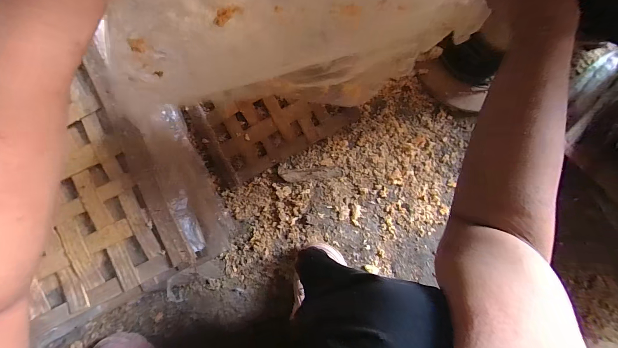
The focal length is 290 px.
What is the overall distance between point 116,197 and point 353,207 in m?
0.44

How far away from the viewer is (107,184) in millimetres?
464

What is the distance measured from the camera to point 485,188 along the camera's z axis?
0.975 ft

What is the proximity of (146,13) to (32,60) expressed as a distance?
10.6cm

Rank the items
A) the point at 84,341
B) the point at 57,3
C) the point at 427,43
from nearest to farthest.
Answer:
the point at 57,3
the point at 427,43
the point at 84,341

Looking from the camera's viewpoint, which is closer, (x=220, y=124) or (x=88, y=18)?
(x=88, y=18)

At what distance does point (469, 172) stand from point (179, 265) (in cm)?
42.7

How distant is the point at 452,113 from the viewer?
0.66 m

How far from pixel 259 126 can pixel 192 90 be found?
0.16 meters

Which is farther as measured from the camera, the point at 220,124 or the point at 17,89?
the point at 220,124

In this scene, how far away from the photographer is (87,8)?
6.41 inches

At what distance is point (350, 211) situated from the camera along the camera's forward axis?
641 millimetres

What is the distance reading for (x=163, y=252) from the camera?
1.502 feet

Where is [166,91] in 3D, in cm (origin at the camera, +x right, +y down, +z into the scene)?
(-29.8, -17.2, 61.0)

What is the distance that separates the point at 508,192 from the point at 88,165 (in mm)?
572

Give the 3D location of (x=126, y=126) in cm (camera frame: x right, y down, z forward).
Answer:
(-28.5, -7.4, 45.6)

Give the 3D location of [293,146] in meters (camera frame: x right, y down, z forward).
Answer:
(-0.036, -0.061, 0.656)

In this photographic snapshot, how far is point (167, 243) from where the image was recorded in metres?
0.45

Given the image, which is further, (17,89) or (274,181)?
(274,181)

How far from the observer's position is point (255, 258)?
0.64 metres

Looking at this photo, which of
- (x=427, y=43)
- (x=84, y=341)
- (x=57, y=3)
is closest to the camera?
(x=57, y=3)

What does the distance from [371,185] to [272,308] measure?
13.48 inches

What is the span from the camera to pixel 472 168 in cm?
31.5
